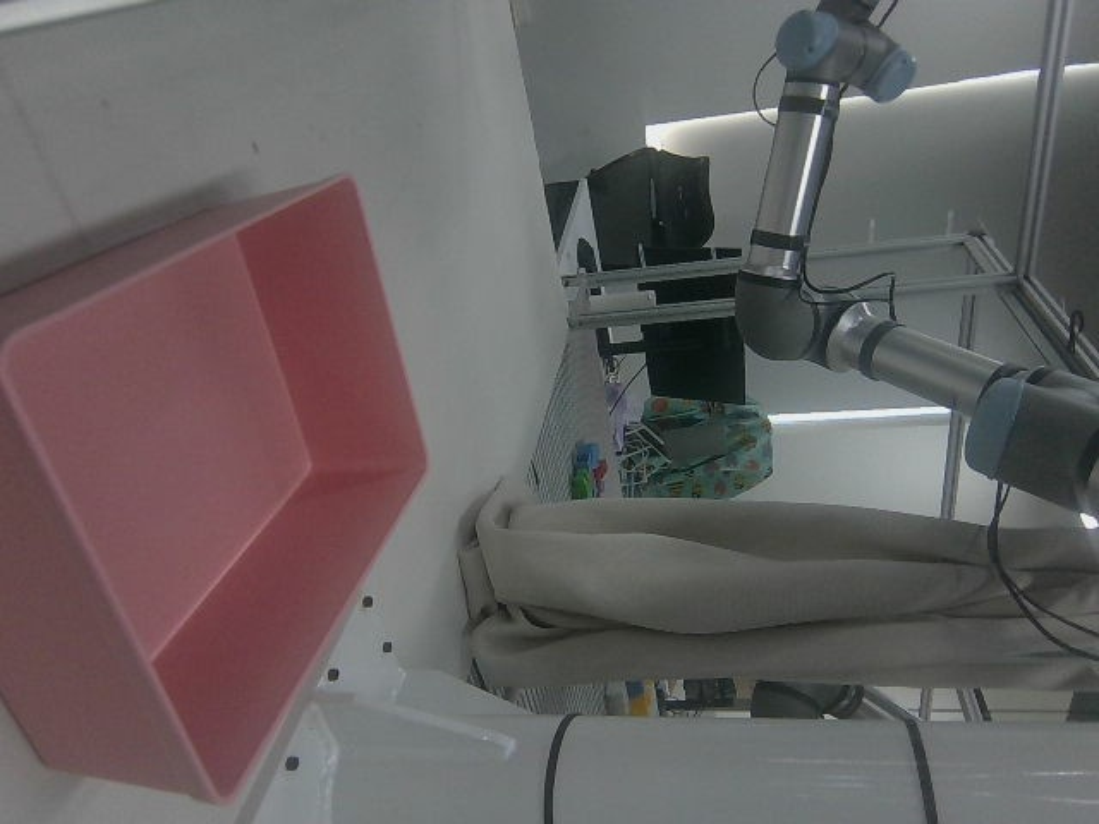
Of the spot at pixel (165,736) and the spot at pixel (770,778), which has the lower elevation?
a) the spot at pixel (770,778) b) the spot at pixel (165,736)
b
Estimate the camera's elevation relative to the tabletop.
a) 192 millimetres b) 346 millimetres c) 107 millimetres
b
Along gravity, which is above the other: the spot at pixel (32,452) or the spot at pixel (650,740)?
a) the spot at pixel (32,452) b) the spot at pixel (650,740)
b
